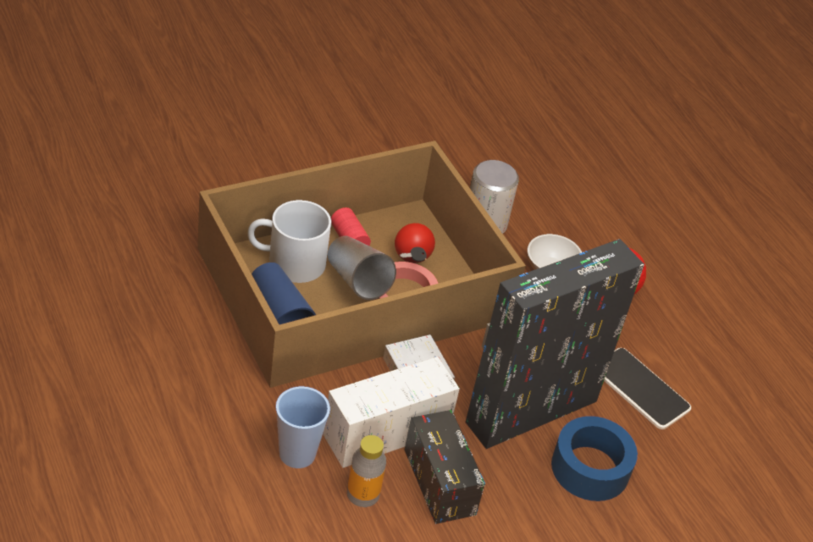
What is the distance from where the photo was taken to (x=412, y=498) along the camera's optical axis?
1.91 m

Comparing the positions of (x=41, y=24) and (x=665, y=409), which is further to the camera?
(x=41, y=24)

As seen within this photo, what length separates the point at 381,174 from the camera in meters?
2.25

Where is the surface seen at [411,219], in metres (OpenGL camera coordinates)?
(0.008, 0.084, -2.301)

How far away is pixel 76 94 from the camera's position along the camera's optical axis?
242.2 cm

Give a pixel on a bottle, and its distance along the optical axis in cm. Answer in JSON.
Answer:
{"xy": [367, 472], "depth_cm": 183.8}

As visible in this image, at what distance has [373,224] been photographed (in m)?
2.28

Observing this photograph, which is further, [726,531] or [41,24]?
[41,24]

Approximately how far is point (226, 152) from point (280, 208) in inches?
10.30

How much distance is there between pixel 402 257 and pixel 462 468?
0.45 m

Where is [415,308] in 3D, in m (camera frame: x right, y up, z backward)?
(0.013, -0.055, -2.040)

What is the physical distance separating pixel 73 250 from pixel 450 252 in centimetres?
59.0

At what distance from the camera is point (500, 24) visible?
2736 mm

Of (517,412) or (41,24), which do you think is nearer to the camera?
(517,412)

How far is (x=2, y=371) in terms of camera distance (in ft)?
6.48

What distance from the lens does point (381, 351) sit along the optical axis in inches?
81.74

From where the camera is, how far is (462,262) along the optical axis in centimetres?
224.6

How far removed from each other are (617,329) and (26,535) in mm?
835
